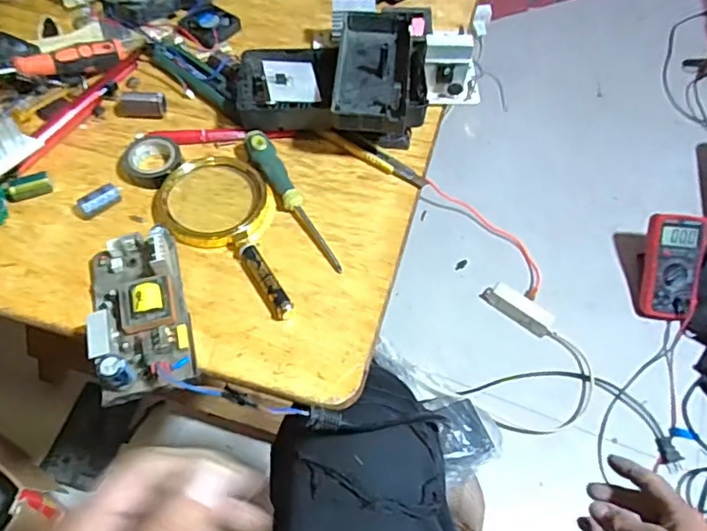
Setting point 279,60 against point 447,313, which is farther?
point 447,313

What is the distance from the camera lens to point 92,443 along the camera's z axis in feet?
3.00

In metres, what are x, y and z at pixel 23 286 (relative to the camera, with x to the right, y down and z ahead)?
(-0.262, 0.016, 0.463)

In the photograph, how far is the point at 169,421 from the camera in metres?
0.94

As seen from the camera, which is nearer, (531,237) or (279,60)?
(279,60)

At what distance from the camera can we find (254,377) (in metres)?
0.42

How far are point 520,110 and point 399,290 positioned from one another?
1.659ft

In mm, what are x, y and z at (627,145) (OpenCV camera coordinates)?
(594, -259, 1265)

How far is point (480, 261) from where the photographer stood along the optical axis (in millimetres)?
1110

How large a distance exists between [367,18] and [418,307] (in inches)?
24.88

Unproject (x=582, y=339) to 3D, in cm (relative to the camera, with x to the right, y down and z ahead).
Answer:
(39.7, 12.9, 101.3)

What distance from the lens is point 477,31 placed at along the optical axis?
4.653 feet

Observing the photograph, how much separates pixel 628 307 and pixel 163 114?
2.895 feet

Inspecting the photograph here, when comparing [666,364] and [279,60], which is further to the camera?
[666,364]

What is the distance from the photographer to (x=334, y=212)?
0.50m

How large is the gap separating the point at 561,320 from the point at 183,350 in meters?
0.78

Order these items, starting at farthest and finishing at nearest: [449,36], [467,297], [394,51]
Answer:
[467,297]
[449,36]
[394,51]

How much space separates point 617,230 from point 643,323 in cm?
20.0

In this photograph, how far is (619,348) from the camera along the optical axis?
3.346ft

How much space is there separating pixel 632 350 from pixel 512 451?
286 mm

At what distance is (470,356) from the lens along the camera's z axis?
1.00 m

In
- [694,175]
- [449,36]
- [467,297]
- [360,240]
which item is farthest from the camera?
[694,175]

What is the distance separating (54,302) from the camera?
17.82 inches
